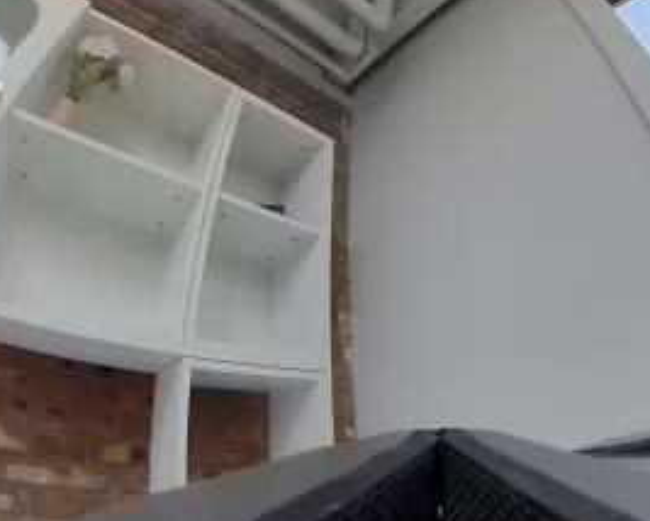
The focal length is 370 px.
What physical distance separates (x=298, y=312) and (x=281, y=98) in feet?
3.354

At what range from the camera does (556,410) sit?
650 mm

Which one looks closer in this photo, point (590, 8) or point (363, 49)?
point (590, 8)

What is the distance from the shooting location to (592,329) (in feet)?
2.051

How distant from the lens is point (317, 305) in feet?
2.796

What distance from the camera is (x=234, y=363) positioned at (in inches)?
26.96

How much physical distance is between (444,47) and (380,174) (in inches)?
23.65

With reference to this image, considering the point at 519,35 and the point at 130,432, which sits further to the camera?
the point at 519,35

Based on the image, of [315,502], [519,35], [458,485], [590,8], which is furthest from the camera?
[519,35]

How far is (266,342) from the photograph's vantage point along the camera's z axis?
3.311 ft

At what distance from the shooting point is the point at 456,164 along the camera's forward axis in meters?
1.084

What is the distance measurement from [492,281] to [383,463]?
88.3 centimetres

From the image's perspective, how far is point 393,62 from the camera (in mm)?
1601

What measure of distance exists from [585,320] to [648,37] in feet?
3.849

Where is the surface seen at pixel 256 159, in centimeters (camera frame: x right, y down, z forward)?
(-21.3, -30.1, 112.2)

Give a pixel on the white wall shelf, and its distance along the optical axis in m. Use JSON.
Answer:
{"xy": [120, 205], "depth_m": 0.824}

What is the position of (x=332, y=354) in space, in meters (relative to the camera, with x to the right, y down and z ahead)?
(0.017, 0.306, 1.207)

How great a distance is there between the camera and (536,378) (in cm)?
70.6
